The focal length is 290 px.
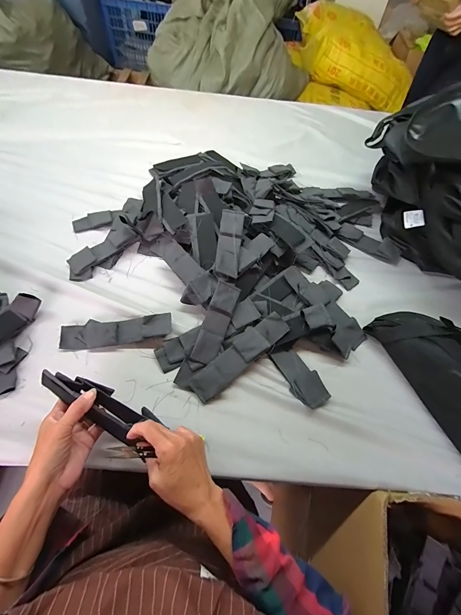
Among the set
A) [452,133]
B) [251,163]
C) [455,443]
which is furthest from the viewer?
[251,163]

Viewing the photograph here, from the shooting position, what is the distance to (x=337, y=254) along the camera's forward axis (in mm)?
652

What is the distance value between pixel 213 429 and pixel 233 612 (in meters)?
0.220

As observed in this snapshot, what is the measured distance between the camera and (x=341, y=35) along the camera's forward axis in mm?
1782

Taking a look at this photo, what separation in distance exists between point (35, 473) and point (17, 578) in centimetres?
9.9

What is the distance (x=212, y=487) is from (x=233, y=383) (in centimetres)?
16.6

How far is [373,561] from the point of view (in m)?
0.390

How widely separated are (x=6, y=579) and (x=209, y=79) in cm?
198.6

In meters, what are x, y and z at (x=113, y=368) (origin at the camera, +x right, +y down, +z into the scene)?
(-0.206, 0.107, 0.512)

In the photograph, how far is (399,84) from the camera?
6.059 feet

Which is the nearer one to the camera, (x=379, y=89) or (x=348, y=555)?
(x=348, y=555)

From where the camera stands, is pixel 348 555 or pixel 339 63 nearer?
pixel 348 555

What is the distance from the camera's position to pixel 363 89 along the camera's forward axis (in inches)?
72.05

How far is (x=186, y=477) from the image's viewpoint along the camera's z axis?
353 millimetres

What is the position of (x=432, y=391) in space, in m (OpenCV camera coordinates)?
(0.353, 0.147, 0.508)

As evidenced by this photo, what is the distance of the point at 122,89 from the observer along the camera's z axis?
1.044 m

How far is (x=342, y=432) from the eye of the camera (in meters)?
0.477

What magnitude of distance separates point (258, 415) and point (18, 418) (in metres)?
0.379

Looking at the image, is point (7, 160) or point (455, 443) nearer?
point (455, 443)

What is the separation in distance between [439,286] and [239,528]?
0.652 metres

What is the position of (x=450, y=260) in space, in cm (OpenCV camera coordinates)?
(44.4, -9.6, 58.9)

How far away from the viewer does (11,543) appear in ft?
1.021

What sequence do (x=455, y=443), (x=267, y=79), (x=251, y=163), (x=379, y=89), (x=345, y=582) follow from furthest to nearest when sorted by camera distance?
(x=379, y=89) > (x=267, y=79) > (x=251, y=163) > (x=455, y=443) > (x=345, y=582)
